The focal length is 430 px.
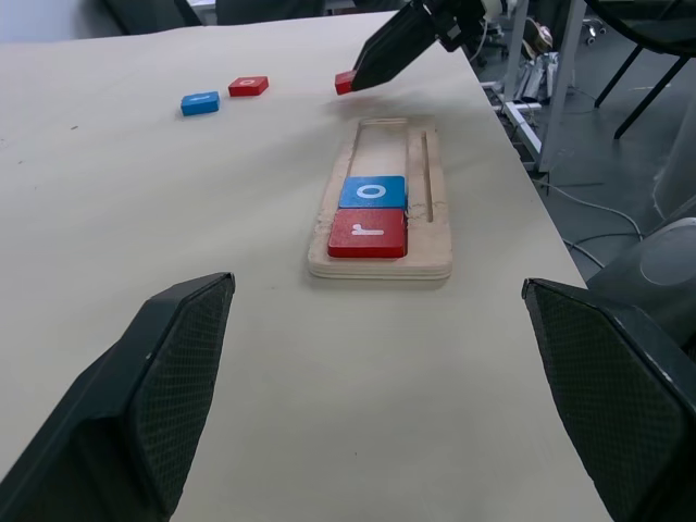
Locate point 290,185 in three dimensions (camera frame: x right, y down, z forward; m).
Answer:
(-0.033, -0.045, 0.244)

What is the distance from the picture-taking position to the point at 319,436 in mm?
120

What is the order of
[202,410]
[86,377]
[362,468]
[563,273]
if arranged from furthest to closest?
[563,273], [362,468], [202,410], [86,377]

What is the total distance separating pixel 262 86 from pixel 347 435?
1.130 ft

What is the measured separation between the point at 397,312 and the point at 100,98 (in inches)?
16.25

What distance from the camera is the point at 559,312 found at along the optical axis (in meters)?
0.086

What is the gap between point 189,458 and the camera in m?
0.074

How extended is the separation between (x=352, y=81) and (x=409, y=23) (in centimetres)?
5.7

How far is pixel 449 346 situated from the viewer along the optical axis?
0.474ft

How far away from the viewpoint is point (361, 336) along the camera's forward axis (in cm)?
15.2

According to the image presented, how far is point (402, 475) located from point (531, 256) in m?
0.110

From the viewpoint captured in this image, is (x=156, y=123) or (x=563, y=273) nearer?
(x=563, y=273)

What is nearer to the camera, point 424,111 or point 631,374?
point 631,374

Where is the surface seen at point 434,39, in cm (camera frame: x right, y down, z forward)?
(6.0, -15.6, 29.5)

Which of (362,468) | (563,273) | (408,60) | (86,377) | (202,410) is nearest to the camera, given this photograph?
(86,377)

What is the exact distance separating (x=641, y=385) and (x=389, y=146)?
8.64 inches

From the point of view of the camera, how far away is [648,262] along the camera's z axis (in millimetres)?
337

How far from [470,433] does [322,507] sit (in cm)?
4.4

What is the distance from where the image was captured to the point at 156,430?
0.062 meters

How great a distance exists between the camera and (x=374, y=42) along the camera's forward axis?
0.301 meters

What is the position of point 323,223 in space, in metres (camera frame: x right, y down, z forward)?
(-0.011, -0.019, 0.198)

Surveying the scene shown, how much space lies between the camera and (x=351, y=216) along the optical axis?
193 mm

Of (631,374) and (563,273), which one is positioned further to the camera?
(563,273)
